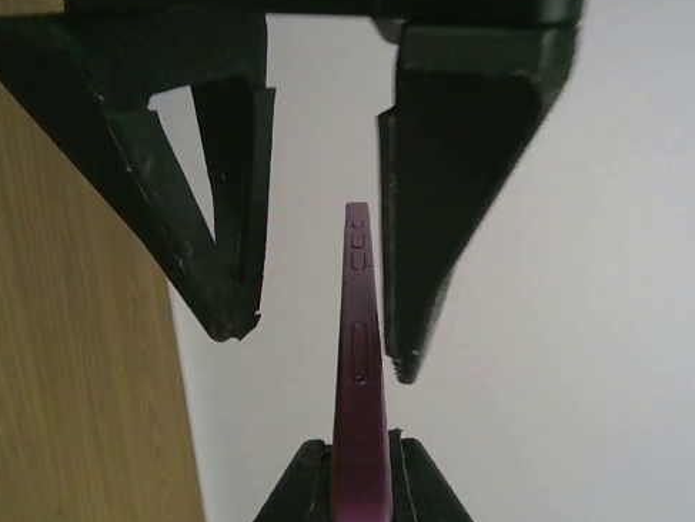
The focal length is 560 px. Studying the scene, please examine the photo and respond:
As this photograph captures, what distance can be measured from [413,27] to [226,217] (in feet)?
0.268

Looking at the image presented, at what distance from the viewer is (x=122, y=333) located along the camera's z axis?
17.34 inches

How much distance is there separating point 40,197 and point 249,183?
0.294m

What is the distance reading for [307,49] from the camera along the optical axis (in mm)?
498

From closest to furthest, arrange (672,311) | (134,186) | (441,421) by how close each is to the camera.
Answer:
1. (134,186)
2. (672,311)
3. (441,421)

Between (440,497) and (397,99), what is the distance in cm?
5.1

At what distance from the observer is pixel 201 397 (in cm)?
55.2

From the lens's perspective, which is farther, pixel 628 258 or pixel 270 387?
pixel 270 387

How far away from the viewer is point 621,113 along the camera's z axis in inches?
17.84

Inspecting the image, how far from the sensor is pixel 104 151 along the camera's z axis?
9.6 centimetres

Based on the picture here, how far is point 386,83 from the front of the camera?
1.600 feet

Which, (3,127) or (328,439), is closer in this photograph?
(3,127)

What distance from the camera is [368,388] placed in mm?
91

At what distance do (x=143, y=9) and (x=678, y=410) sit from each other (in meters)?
0.529

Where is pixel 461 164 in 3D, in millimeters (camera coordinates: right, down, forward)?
(15, -13, 75)

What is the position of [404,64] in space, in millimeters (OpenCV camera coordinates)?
(7, -24, 68)

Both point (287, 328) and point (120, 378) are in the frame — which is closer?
point (120, 378)

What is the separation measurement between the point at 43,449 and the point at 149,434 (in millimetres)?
122

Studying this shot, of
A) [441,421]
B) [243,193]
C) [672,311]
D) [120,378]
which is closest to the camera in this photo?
[243,193]

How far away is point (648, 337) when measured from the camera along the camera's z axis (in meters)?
0.469

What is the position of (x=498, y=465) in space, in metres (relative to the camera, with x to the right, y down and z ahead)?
(0.140, 0.190, 0.507)

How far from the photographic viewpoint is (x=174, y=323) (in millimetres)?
528

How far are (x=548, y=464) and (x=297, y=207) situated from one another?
328mm
